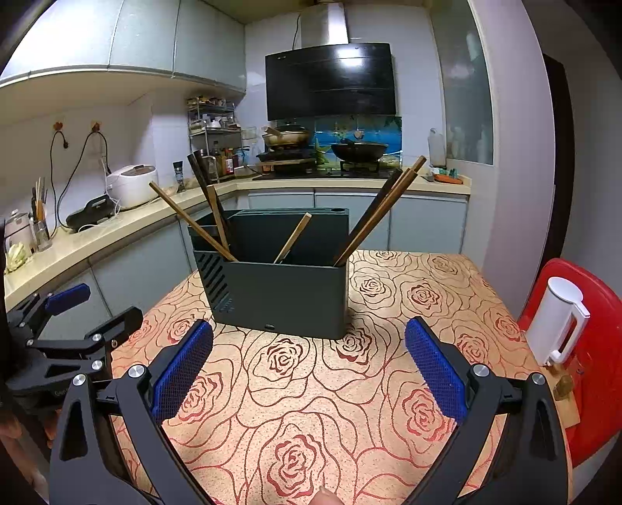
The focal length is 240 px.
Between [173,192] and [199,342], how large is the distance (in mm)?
1299

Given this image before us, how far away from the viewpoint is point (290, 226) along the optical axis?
0.302m

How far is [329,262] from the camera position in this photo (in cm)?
31.0

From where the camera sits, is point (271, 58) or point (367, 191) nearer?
point (367, 191)

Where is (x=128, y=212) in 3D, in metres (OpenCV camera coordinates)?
(-0.836, -0.197, 0.859)

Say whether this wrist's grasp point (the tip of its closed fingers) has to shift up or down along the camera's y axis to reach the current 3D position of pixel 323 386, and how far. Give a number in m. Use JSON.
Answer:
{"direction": "down", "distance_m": 0.113}

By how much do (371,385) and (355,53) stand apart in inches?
65.06

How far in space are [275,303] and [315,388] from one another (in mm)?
121

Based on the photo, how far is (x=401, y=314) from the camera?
347 millimetres

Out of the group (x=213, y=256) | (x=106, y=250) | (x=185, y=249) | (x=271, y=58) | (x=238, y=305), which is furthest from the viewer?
(x=271, y=58)

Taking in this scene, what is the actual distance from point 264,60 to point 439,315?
6.310 ft

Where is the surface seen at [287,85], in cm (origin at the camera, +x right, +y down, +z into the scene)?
(-14.4, -111.5, 128.2)

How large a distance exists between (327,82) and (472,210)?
3.709ft

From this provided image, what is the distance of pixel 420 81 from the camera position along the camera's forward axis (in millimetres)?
1139

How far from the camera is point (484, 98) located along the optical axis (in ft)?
1.907

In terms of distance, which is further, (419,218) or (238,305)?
(419,218)

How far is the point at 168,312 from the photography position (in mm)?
377

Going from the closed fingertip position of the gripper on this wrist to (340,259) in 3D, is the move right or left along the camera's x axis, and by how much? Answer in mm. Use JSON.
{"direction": "right", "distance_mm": 34}

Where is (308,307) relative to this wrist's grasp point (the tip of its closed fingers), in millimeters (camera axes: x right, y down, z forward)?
(-3, 30, 168)

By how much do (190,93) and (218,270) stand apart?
4.837 ft

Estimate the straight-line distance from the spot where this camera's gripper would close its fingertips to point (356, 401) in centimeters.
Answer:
16.0

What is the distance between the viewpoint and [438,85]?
1.108 meters

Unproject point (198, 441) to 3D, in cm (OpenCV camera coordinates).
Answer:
(-11.4, 19.2, 16.9)

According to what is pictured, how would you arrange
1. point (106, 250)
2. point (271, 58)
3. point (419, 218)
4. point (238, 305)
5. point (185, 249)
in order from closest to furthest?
point (238, 305)
point (106, 250)
point (185, 249)
point (419, 218)
point (271, 58)

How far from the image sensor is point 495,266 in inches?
29.06

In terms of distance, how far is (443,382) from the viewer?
0.222 ft

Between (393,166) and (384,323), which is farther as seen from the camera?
(393,166)
